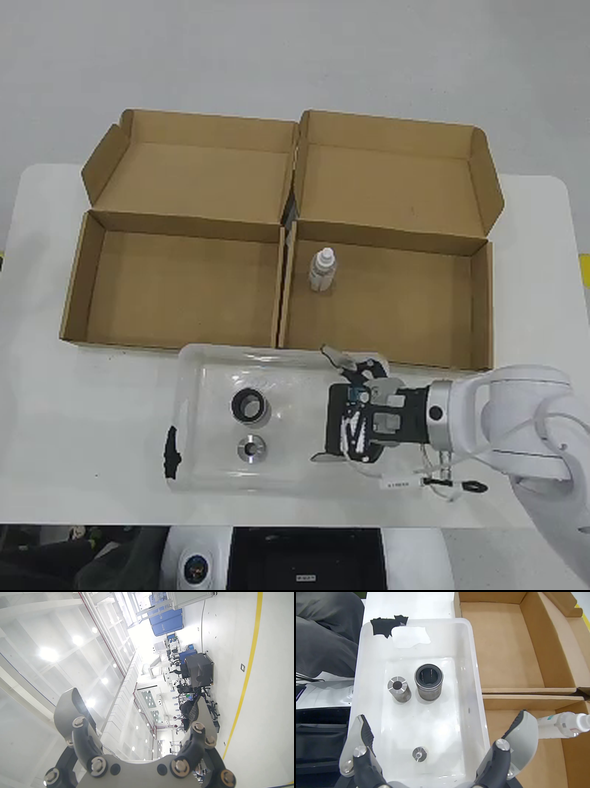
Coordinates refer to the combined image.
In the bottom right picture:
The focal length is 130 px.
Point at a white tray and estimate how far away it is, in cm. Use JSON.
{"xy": [420, 631], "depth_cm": 24.6}
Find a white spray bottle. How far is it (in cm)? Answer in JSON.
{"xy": [566, 724], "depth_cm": 18.0}
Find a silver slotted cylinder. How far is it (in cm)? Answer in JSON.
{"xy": [398, 690], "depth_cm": 24.5}
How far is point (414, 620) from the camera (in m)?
0.229
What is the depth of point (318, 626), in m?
0.405
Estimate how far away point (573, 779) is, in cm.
23.9
